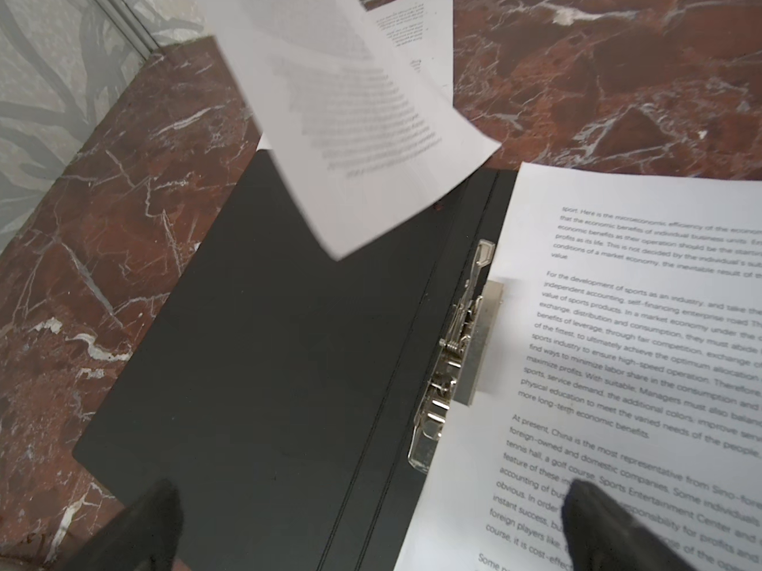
Once the picture is given a quarter turn to the right, is the metal clip positioned lower or higher than the folder? Lower.
Which side of the metal clip, right or left in the camera view, faces away from the folder? Right.
